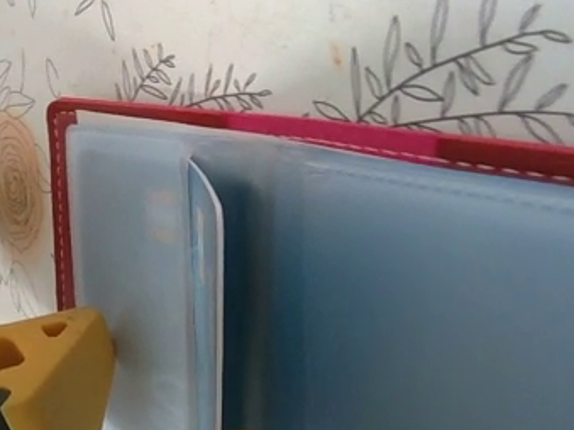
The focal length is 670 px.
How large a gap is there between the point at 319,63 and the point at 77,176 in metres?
0.076

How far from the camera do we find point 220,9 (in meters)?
0.119

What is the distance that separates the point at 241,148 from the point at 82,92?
0.201ft

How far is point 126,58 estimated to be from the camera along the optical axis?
0.142 meters

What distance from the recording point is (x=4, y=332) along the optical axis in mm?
126

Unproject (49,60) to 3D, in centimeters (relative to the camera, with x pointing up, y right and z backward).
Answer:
(4.0, -6.1, -16.7)

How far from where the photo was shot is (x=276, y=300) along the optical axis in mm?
113

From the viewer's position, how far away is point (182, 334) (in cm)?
13.3

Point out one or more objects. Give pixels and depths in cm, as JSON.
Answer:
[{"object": "card holder", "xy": [485, 334], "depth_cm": 8.7}]

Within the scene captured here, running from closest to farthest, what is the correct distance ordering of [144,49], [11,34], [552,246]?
[552,246], [144,49], [11,34]

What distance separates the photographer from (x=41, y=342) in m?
0.125

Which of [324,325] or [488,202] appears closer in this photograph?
[488,202]

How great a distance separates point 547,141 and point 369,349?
1.52 inches

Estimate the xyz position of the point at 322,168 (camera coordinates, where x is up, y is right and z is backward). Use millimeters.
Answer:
(7, 5, -103)

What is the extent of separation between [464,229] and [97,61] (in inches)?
3.88

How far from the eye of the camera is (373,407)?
0.334 ft

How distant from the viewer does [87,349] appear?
5.22 inches

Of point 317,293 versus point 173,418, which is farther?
point 173,418
